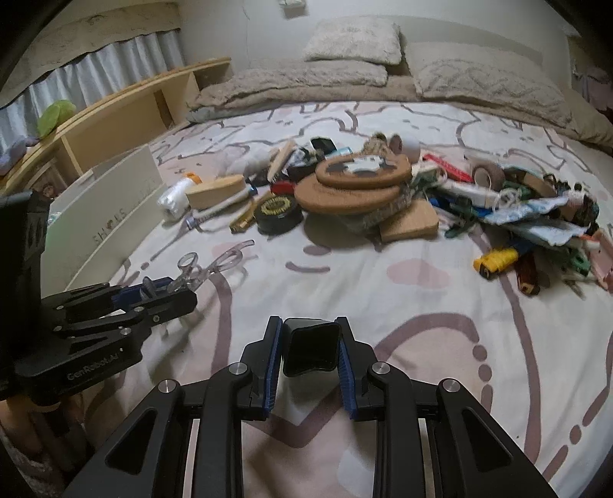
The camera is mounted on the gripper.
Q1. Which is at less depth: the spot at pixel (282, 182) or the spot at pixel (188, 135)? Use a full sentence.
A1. In the comparison between the spot at pixel (282, 182) and the spot at pixel (188, 135), the closer to the camera is the spot at pixel (282, 182).

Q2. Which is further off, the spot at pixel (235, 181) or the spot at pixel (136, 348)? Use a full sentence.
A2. From the camera's viewpoint, the farther of the spot at pixel (235, 181) and the spot at pixel (136, 348) is the spot at pixel (235, 181).

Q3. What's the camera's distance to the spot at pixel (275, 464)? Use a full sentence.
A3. The camera depth at the spot at pixel (275, 464) is 3.5 inches.

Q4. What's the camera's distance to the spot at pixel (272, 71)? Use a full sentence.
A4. The spot at pixel (272, 71) sits 26.3 inches from the camera.

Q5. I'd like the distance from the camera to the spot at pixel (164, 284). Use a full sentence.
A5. In this image, the depth of the spot at pixel (164, 284) is roughly 6.4 inches.

